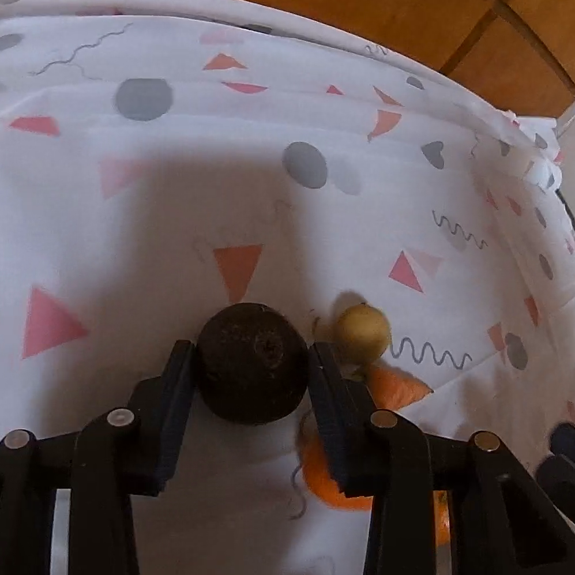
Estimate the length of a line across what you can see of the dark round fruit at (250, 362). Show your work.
Real size ~ 4.2 cm
Edge pixels: (250, 303), (250, 424)
Size in the image = 424 - 303 = 121 px
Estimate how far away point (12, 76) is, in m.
0.157
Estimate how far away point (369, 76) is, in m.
0.298
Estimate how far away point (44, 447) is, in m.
0.068
